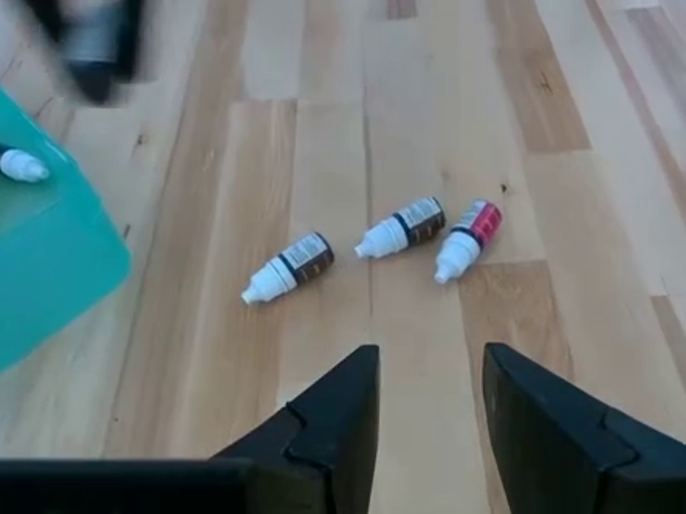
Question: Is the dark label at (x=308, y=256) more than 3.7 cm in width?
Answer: Nope.

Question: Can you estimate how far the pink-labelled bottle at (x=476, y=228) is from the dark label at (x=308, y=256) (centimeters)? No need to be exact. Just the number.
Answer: 8

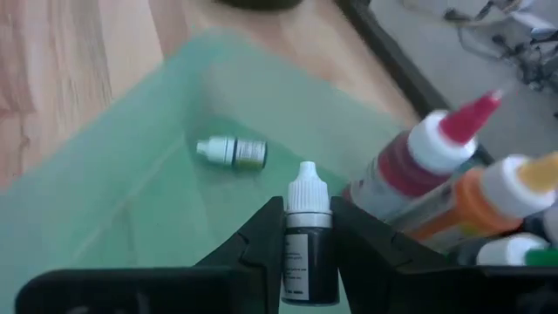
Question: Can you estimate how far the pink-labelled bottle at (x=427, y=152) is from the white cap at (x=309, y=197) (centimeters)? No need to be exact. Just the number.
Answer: 7

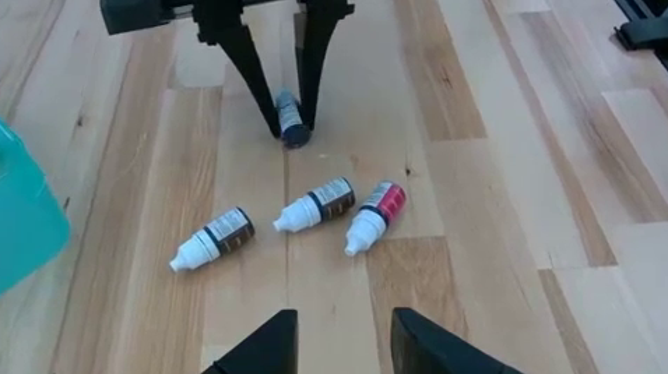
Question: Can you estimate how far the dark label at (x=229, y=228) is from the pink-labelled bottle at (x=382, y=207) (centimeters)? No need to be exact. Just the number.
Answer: 8

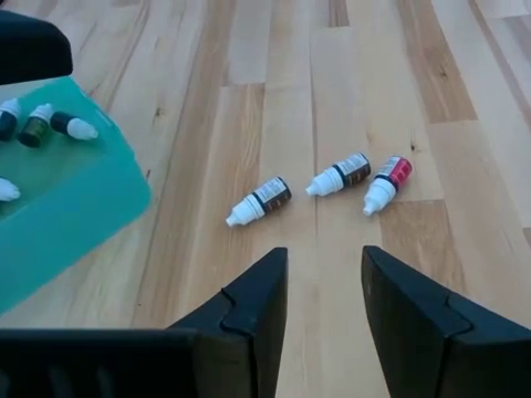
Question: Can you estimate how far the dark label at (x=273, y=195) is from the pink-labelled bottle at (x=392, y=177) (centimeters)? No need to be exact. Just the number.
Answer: 8

